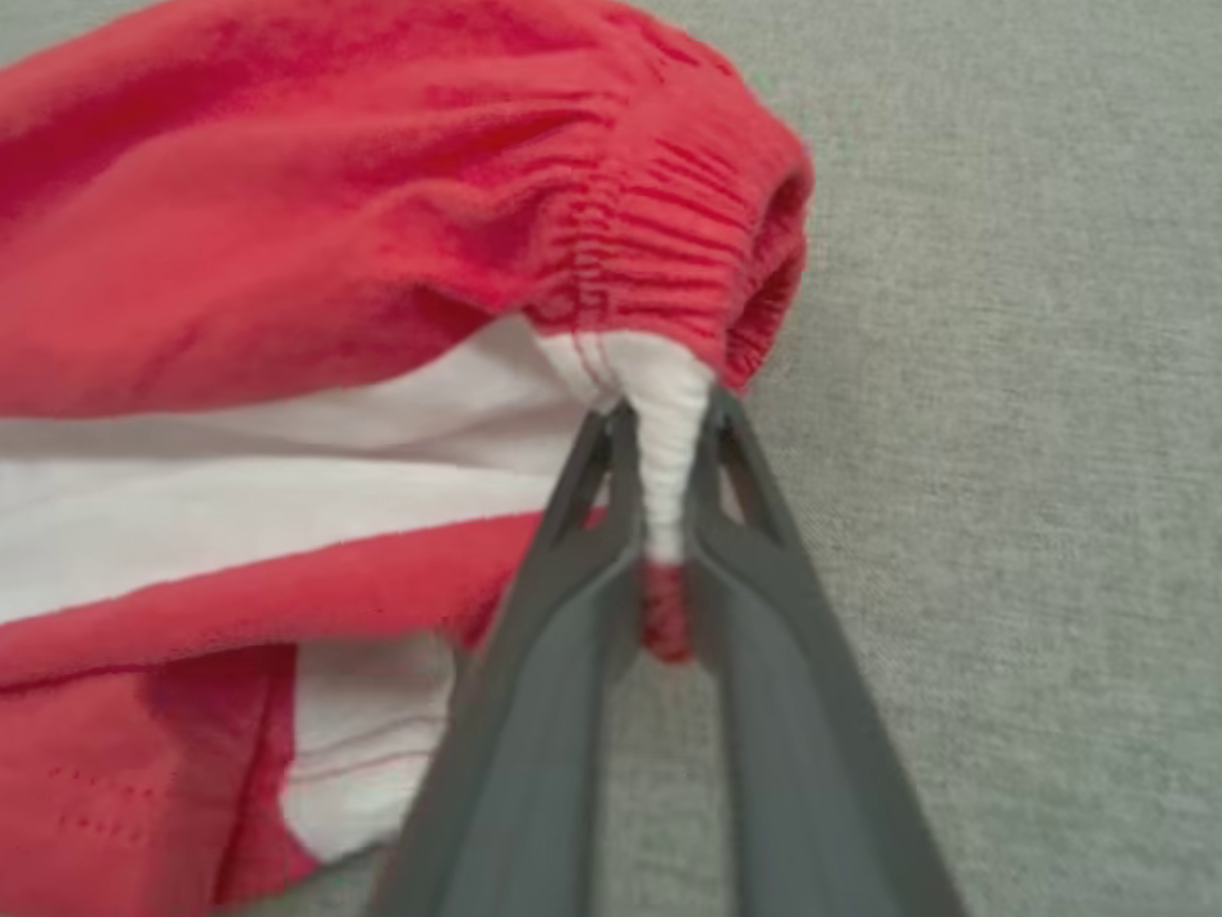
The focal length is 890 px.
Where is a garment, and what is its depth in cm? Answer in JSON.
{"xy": [26, 436], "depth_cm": 13.9}
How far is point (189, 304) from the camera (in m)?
0.121
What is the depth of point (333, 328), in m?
0.119
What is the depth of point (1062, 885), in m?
0.119
